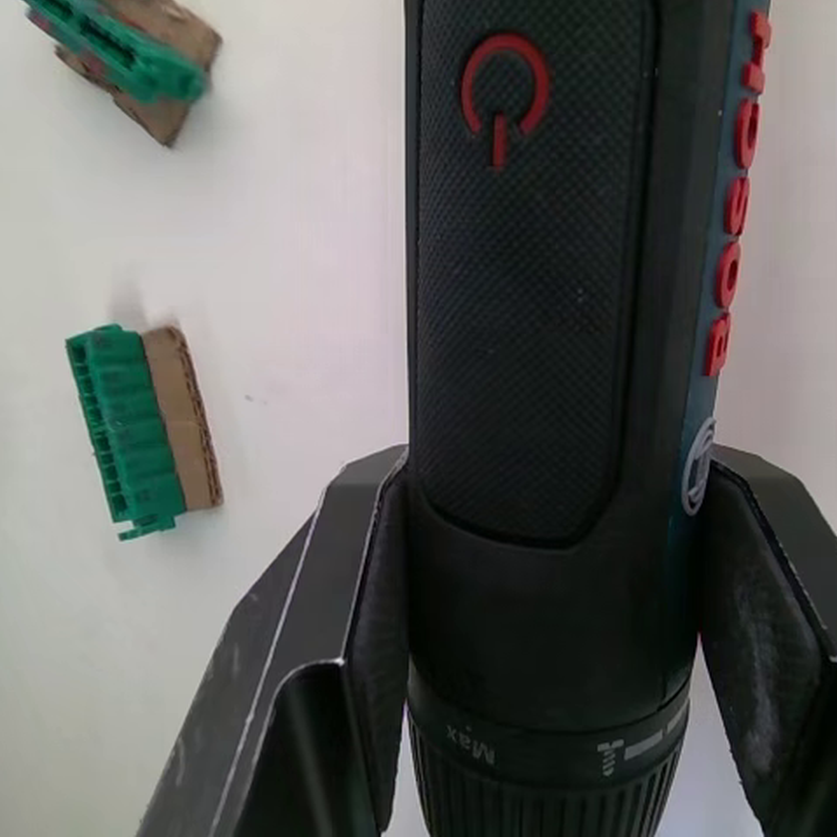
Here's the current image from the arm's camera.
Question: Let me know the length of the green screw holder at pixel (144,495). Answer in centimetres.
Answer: 4.8 centimetres

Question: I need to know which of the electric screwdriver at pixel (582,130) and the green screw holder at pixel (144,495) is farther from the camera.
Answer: the green screw holder

